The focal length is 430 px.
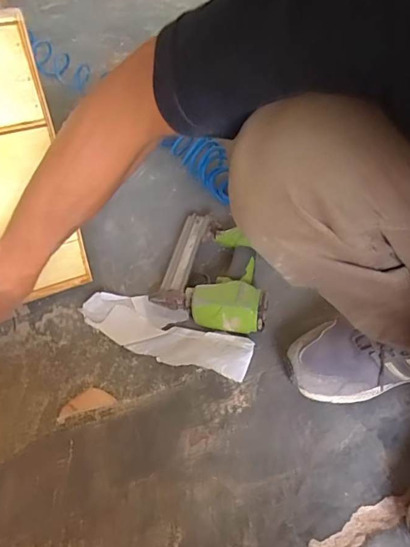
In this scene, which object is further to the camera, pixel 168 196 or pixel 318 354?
pixel 168 196

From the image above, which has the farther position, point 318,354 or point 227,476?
point 318,354

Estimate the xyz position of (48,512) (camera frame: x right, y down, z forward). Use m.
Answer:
(-0.165, 0.253, 0.455)

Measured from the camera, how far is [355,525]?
454 millimetres

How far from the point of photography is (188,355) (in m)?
0.58

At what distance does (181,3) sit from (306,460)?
2079mm

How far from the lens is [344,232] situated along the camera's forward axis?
0.898 ft

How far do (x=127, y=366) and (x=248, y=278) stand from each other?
217mm

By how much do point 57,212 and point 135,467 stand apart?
11.87 inches

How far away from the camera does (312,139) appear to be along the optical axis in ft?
0.81

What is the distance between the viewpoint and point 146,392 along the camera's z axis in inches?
21.70

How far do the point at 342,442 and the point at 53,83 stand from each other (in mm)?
1091

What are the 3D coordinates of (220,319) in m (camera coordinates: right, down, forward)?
(0.022, 0.065, 0.600)

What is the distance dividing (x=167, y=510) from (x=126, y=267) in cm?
37.4

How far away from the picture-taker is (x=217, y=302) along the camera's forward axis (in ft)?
1.93

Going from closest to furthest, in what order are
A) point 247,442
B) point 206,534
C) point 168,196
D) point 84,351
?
1. point 206,534
2. point 247,442
3. point 84,351
4. point 168,196

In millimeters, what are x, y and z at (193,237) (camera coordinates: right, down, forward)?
(-20, -60, 728)

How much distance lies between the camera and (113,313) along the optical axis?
632 mm

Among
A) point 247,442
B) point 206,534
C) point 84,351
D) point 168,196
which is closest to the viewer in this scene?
point 206,534

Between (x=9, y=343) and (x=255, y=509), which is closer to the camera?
(x=255, y=509)

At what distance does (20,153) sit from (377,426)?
52.9cm

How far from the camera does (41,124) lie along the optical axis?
460mm

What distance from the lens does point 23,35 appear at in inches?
15.60
